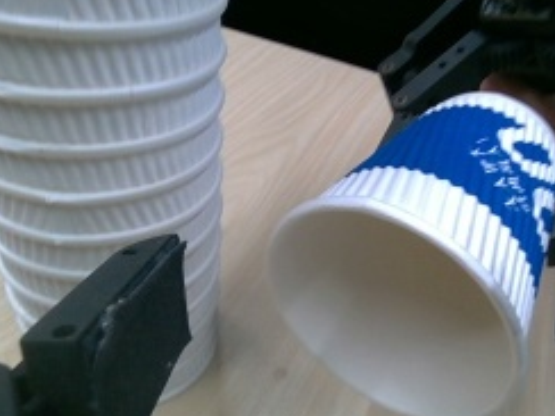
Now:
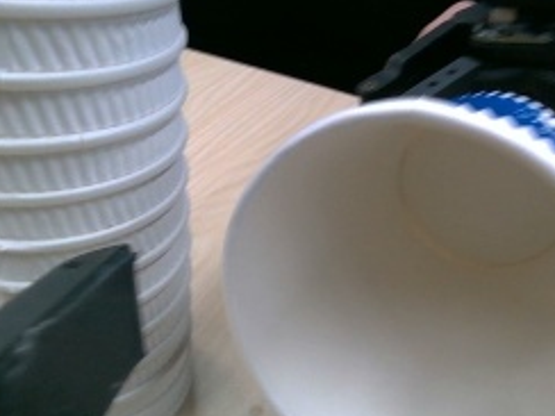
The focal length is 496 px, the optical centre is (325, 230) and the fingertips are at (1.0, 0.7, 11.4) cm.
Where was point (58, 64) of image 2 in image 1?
[112, 15]
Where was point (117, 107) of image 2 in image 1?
[165, 61]
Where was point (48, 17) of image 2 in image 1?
out of view
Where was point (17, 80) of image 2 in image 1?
[73, 30]
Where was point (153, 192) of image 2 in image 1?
[193, 149]
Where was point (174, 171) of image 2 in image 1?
[212, 130]
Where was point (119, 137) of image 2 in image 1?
[165, 91]
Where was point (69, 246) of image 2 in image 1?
[114, 199]
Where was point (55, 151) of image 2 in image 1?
[105, 103]
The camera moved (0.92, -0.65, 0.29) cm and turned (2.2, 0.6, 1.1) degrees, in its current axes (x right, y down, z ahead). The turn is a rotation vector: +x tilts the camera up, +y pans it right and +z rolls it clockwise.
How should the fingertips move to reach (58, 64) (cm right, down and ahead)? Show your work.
Same point in image 1: (112, 15)
Lens distortion: small
Corrected for the turn = (112, 15) rotated by (-2.2, -0.6, -1.1) degrees = (105, 40)
Shift in x = 105 - 58 = 47 px
Pixels from centre = 105 - 325 = -220 px
Depth = (focal length × move right - pixels from centre × move ahead) / shift = (496 × 0.92 - (-220) × 0.29) / 47 = (456.32 - (-63.8)) / 47 = 520.12 / 47 = 11.1 cm
Right of the camera = (x - centre x) × depth / focal length = (58 - 325) × 11.1 / 496 = -6.0 cm
Down from the camera = (y - centre y) × depth / focal length = (64 - 230) × 11.1 / 496 = -3.7 cm
Offset = (right, down, depth) - fingertips = (-6.0, -3.7, 11.1) - (1.0, 0.7, 11.4) = (-7.0, -4.4, -0.3) cm
Would the fingertips close on that exact spot? no
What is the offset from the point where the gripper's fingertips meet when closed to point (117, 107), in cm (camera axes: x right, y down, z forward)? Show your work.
Same point in image 1: (165, 61)
Lens distortion: small
Corrected for the turn = (165, 61) rotated by (-2.2, -0.6, -1.1) degrees = (158, 85)
Shift in x = 158 - 117 = 41 px
Pixels from centre = 158 - 325 = -167 px
Depth = (focal length × move right - pixels from centre × move ahead) / shift = (496 × 0.92 - (-167) × 0.29) / 41 = (456.32 - (-48.43)) / 41 = 504.75 / 41 = 12.3 cm
Right of the camera = (x - centre x) × depth / focal length = (117 - 325) × 12.3 / 496 = -5.2 cm
Down from the camera = (y - centre y) × depth / focal length = (107 - 230) × 12.3 / 496 = -3.1 cm
Offset = (right, down, depth) - fingertips = (-5.2, -3.1, 12.3) - (1.0, 0.7, 11.4) = (-6.2, -3.8, 0.9) cm
Would the fingertips close on that exact spot? no
